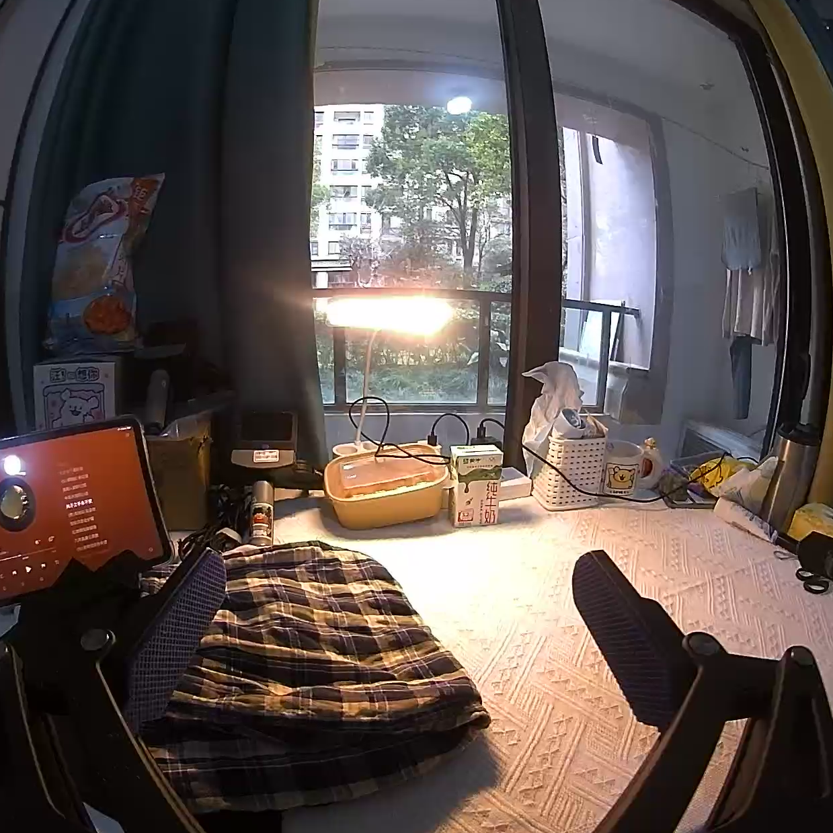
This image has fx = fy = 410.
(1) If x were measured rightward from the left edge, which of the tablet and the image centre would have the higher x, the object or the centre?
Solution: The centre
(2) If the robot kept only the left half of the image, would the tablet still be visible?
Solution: Yes
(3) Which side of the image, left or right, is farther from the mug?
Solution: Left
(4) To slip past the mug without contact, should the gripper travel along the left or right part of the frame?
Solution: Left
